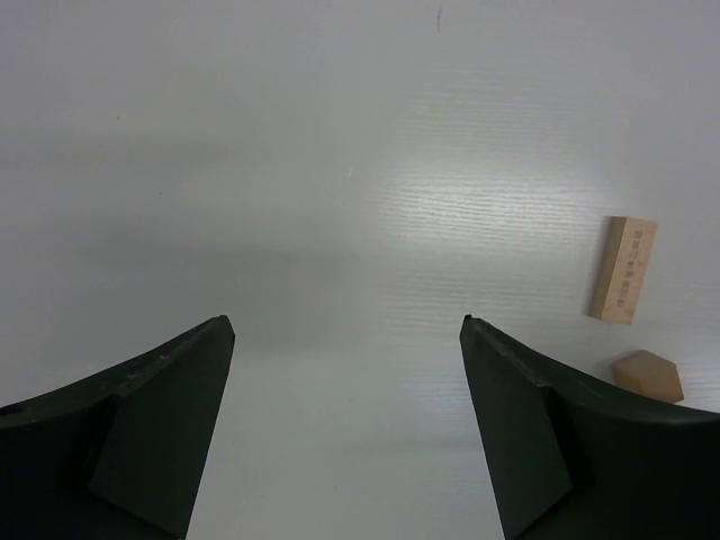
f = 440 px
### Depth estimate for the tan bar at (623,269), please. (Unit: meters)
The tan bar at (623,269) sits about 0.31 m away.

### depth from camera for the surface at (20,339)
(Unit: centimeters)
I'd say 29 cm.

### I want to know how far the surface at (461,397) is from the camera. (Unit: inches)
13 in.

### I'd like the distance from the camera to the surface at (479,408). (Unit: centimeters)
Roughly 13 cm.

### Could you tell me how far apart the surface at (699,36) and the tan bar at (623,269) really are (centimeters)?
That's roughly 16 cm.

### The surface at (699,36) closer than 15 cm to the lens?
No

